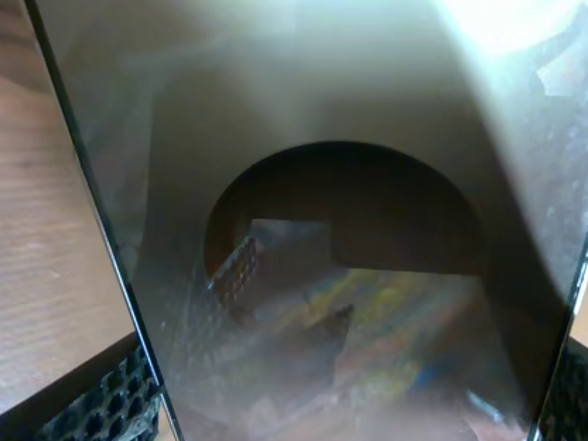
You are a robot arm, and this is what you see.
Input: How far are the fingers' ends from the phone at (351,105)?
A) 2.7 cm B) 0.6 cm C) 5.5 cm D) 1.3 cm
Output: C)
